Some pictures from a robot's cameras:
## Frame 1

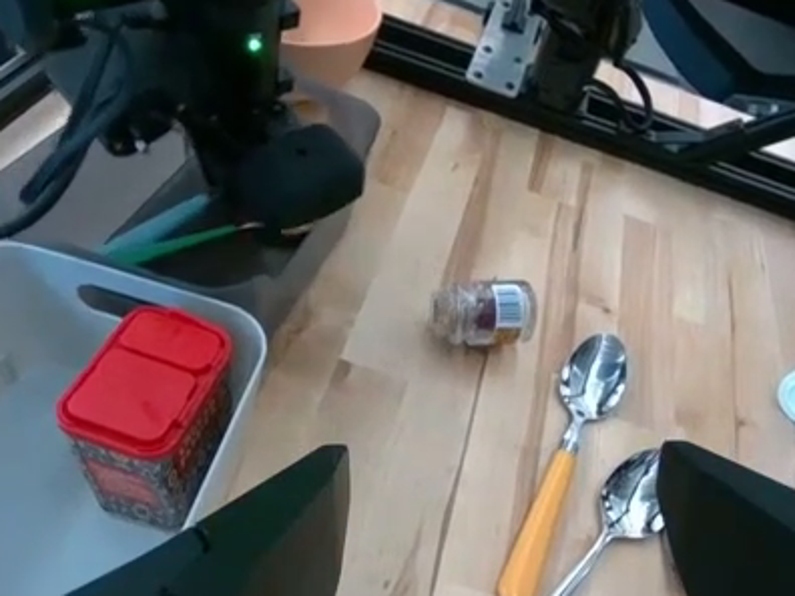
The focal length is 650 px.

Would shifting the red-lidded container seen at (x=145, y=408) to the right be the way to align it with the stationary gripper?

yes

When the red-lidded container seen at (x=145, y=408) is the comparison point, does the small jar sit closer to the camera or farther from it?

farther

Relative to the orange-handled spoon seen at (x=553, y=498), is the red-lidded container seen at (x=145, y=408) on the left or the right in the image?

left

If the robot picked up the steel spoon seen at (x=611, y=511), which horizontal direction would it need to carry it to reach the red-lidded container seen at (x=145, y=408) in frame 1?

left

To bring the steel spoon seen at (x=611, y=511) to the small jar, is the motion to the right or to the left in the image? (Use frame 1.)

left

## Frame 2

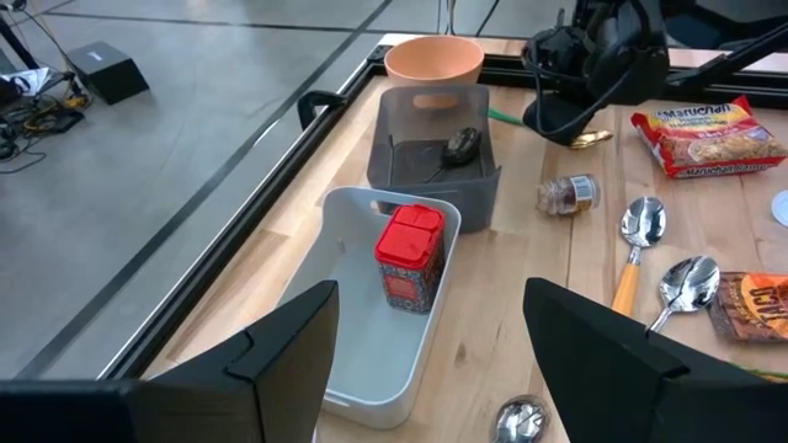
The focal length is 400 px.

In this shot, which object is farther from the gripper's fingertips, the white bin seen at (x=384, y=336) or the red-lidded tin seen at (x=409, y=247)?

the white bin

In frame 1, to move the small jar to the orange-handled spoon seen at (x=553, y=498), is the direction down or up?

down

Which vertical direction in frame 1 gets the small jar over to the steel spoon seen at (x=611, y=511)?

down

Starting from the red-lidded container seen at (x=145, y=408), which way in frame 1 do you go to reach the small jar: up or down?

up

